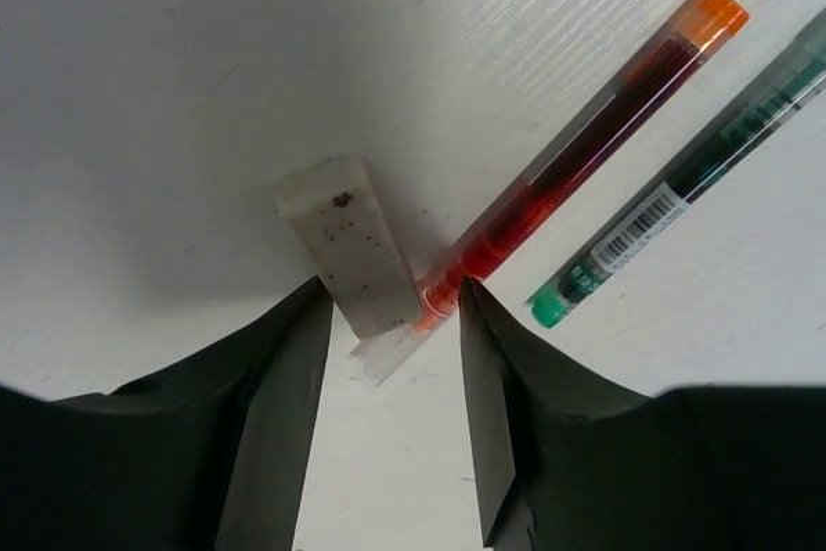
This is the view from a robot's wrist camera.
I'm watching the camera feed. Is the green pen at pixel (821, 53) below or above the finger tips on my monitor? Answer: Above.
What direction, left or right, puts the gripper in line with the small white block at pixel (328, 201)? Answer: Left.
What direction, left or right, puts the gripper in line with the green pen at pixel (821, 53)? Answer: Right.
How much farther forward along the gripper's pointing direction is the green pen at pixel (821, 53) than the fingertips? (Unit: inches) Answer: 1.2 in.
